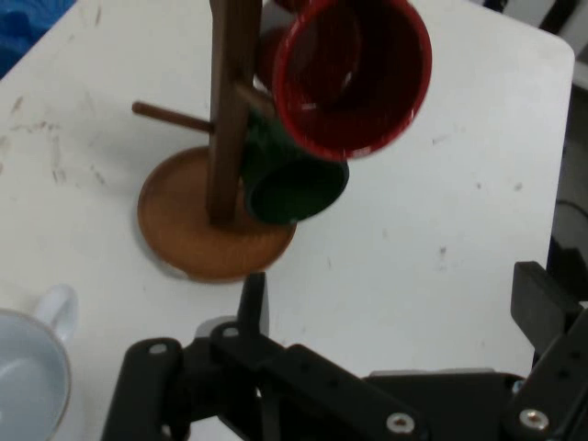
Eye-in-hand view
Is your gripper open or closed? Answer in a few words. It is open.
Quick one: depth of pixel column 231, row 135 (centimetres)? around 40.2 centimetres
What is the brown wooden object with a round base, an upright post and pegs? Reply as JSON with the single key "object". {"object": "mug tree"}
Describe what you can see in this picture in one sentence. A wooden mug tree holding red and green mugs stands on a scuffed white table, with a white mug at the left and black gripper fingers in the foreground.
